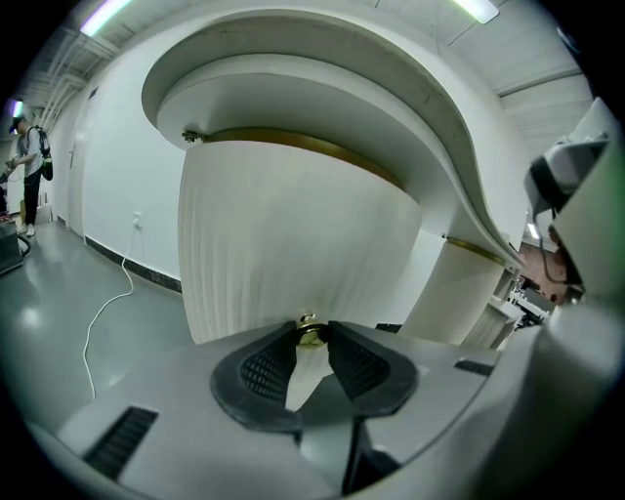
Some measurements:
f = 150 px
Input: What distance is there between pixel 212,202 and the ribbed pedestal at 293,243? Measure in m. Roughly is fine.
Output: approximately 0.07 m
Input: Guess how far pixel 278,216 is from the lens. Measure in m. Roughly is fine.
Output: approximately 0.10 m
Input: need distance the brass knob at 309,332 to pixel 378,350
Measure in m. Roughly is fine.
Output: approximately 0.05 m
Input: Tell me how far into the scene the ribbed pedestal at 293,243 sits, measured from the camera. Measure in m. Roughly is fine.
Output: approximately 0.10 m
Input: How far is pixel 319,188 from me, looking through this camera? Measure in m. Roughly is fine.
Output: approximately 0.09 m
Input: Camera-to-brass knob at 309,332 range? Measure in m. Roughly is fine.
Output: approximately 0.10 m
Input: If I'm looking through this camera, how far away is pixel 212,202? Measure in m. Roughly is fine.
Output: approximately 0.10 m
